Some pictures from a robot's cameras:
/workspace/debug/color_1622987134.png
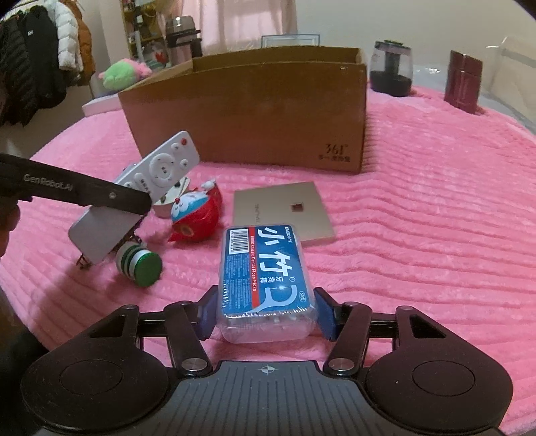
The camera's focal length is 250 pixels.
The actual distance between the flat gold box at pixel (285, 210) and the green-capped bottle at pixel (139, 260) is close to 13.8 centimeters.
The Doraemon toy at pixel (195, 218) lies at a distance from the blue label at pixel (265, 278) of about 10.2 centimeters.
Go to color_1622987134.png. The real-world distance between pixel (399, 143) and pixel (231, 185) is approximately 26.0 centimeters.
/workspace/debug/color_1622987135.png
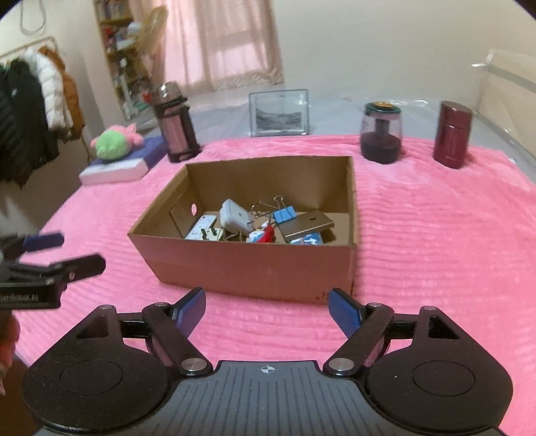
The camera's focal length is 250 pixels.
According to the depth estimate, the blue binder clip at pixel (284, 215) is 48.2 centimeters from the camera.
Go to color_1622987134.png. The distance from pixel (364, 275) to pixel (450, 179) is 21.5 centimeters.
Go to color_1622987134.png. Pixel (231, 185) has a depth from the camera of 28.9 centimeters.
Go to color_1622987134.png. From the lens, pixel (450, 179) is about 26.5 centimeters away.
